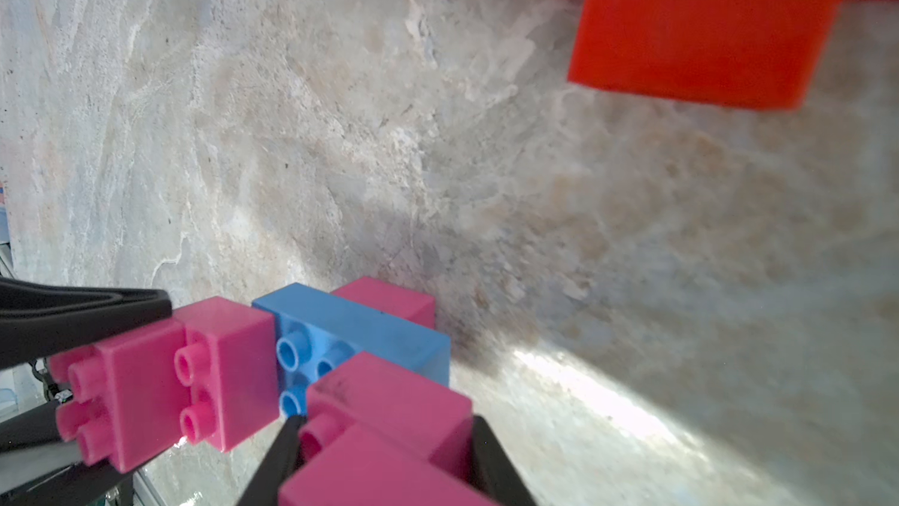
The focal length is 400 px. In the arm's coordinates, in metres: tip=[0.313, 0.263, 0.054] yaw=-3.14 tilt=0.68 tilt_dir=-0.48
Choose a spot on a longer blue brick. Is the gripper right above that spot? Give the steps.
Longer blue brick: pixel (327, 328)
Where the gripper would land: (474, 359)
Offset right in the picture ≈ -0.028 m
Offset up in the picture ≈ 0.016 m
Picture right, in the arm's axes = (cos(yaw), sin(yaw)) = (cos(-3.14), sin(-3.14)) = (-1.000, -0.002)
Picture up, in the arm's axes = (-sin(yaw), cos(yaw)) = (0.002, -1.000)
Move = offset right * picture right + offset up * picture up = -0.028 * (-1.000, -0.002) + 0.016 * (0.002, -1.000) = (0.028, -0.016) m
Goal = tip + move = (0.313, 0.263) + (0.028, -0.016) = (0.341, 0.247) m
Length of the move = sqrt(0.028^2 + (-0.016)^2) = 0.032 m
Lined up (within 0.02 m)? 0.032 >= 0.02, so no
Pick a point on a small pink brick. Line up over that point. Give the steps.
Small pink brick: pixel (223, 363)
Where the gripper would land: (474, 359)
Offset right in the picture ≈ -0.046 m
Offset up in the picture ≈ 0.010 m
Picture right, in the arm's axes = (cos(yaw), sin(yaw)) = (cos(-3.14), sin(-3.14)) = (-1.000, -0.002)
Picture up, in the arm's axes = (-sin(yaw), cos(yaw)) = (0.002, -1.000)
Move = offset right * picture right + offset up * picture up = -0.046 * (-1.000, -0.002) + 0.010 * (0.002, -1.000) = (0.046, -0.010) m
Goal = tip + move = (0.313, 0.263) + (0.046, -0.010) = (0.359, 0.253) m
Length of the move = sqrt(0.046^2 + (-0.010)^2) = 0.047 m
Lined up already (within 0.02 m)? 0.047 >= 0.02, so no
